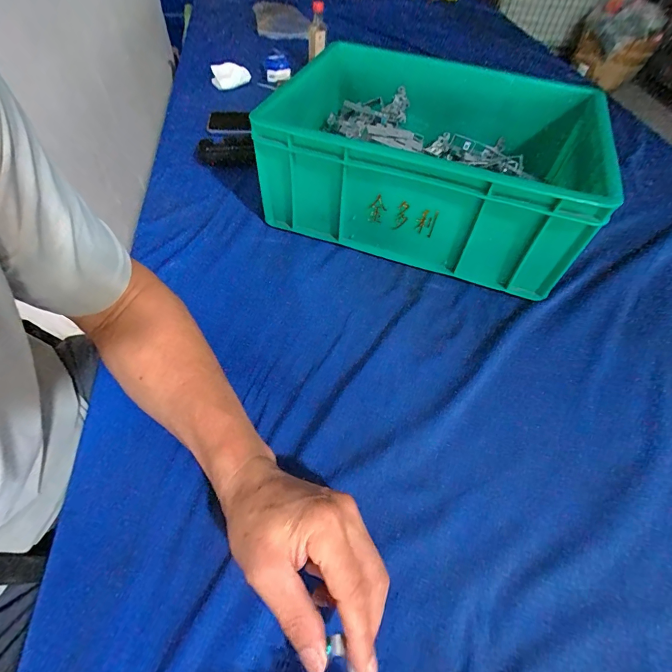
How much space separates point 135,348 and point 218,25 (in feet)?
3.91

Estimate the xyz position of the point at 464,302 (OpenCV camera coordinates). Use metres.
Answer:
(0.161, -0.041, 0.463)

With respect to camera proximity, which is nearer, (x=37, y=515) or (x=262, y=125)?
(x=37, y=515)

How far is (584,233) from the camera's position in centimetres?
38.9

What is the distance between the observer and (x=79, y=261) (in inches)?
10.57

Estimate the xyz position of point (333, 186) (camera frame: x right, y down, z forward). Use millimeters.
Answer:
(-3, -180, 447)

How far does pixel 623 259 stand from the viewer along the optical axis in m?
0.54

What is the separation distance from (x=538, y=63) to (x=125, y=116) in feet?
3.67

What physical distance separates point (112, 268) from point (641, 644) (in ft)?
1.62

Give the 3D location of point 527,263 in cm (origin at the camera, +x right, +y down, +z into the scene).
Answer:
(22.6, -8.5, 43.8)

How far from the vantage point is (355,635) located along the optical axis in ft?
0.70

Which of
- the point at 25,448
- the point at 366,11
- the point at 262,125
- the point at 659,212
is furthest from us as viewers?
the point at 366,11

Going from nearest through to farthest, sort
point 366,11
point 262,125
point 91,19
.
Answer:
point 262,125
point 91,19
point 366,11

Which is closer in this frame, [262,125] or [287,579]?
[287,579]

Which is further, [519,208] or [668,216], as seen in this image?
[668,216]

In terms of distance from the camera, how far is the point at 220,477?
274 mm

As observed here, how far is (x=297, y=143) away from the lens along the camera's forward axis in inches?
16.45

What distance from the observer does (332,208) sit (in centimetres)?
47.5

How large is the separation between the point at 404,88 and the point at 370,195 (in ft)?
0.79

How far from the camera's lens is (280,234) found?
52.9cm

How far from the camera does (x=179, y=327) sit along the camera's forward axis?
0.34m

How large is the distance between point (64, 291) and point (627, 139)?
0.88 m

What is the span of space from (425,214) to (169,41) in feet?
4.73
